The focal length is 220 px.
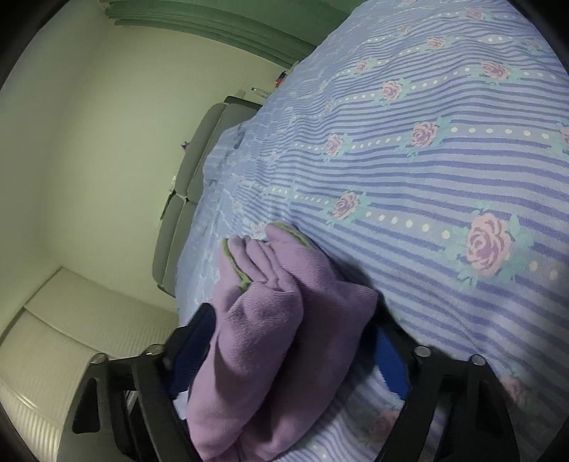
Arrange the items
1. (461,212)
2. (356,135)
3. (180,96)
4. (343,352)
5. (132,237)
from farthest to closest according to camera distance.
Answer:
(132,237)
(180,96)
(356,135)
(343,352)
(461,212)

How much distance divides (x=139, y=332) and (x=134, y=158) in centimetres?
166.5

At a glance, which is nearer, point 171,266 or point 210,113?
point 210,113

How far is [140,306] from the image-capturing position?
194.4 cm

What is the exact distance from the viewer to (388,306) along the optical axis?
0.279 feet

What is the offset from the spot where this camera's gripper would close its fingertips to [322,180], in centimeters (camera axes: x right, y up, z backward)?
(2.4, 8.4, -2.8)

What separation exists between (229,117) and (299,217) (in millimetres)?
1725

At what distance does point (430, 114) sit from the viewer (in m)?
0.081

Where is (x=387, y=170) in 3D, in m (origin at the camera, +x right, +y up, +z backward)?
(0.053, 0.040, -0.105)

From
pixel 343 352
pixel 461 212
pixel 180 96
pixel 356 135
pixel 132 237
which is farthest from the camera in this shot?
pixel 132 237

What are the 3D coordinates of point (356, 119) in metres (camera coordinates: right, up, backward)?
(0.051, 0.093, -0.138)

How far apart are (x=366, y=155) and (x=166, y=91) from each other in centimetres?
224.6

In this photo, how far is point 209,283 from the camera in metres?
0.420

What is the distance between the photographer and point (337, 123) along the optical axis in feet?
0.528

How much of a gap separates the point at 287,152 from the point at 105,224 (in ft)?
7.663

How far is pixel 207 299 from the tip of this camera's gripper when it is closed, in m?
0.310

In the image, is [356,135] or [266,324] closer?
[266,324]

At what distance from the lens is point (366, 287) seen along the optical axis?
0.317ft

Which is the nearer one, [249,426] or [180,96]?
[249,426]

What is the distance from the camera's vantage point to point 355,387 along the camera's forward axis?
0.083m

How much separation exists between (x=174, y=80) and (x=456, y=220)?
2.335m

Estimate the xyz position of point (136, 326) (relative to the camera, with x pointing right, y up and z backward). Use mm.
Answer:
(-1508, -805, -1690)

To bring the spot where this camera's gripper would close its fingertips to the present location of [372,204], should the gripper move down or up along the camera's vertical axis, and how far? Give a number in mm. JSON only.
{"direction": "up", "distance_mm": 58}

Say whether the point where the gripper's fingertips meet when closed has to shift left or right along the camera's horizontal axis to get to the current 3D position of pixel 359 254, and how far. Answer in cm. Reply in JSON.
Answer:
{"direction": "right", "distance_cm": 3.5}

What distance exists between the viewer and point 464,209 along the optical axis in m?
0.061

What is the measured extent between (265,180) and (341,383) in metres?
0.255

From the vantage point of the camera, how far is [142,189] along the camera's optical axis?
5.594 feet
